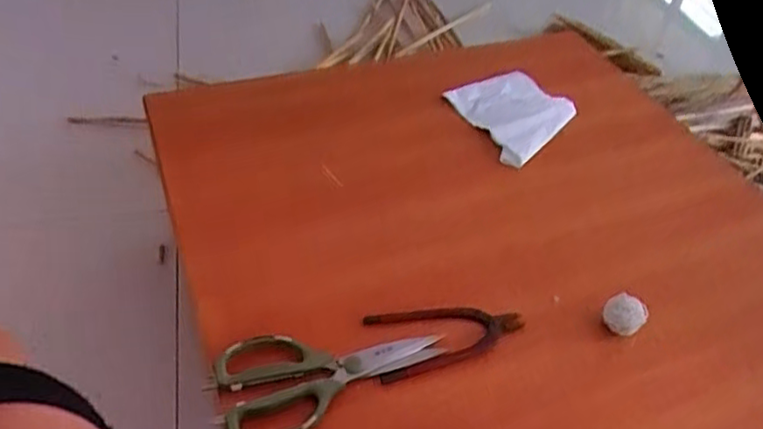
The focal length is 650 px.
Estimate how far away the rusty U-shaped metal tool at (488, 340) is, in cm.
61.4
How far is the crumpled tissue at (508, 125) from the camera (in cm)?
89.6
